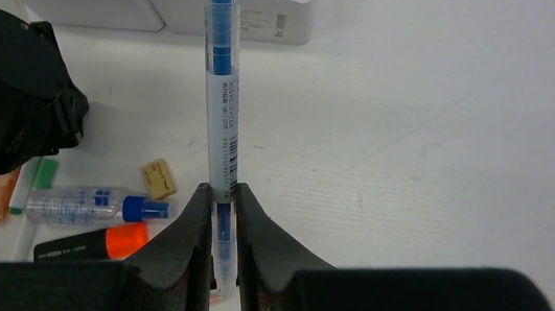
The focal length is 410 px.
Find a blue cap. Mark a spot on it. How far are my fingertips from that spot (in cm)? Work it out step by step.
Where the fingertips would meet: pixel (224, 184), depth ~ 14.9 cm
Blue cap: pixel (138, 207), depth ~ 34.6 cm
Ahead = object depth - fingertip depth = 34.6 - 14.9 = 19.7 cm
Right of the fingertips ~ -7.5 cm
Down from the fingertips ~ 4.3 cm
Distance = sqrt(ahead**2 + right**2 + down**2) = sqrt(19.7**2 + (-7.5)**2 + 4.3**2) = 21.5 cm
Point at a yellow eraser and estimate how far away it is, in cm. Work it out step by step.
Position in the image: (159, 181)
Opposite edges: (151, 163), (165, 196)
Size in pixels = sqrt((165 - 151)**2 + (196 - 163)**2) = 36 px
True size ~ 3.3 cm
Distance = focal length * true size / size in pixels = 410 * 3.3 / 36 = 37.6 cm
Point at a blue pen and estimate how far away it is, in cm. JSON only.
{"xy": [222, 7], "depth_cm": 10.7}
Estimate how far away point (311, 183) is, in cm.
35.1
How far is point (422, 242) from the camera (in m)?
0.324
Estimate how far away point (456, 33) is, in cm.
36.7
